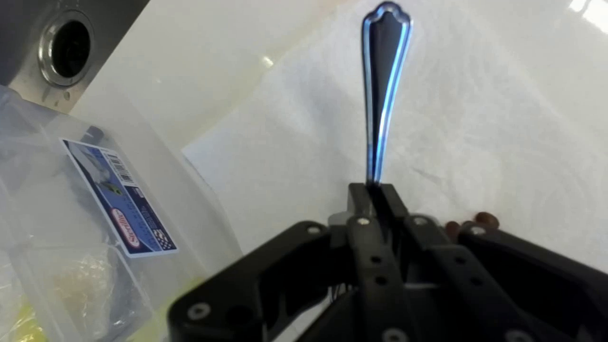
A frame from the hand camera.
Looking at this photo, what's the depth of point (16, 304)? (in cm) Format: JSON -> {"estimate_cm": 24.5}
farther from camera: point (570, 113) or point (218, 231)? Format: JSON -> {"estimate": "point (218, 231)"}
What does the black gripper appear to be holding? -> A metal utensil
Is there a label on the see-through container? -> Yes, there is a mostly blue label on it.
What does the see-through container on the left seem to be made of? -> Clear plastic
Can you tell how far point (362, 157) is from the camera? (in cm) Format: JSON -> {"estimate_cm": 20.1}
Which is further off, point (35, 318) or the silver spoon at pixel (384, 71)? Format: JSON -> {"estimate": "point (35, 318)"}
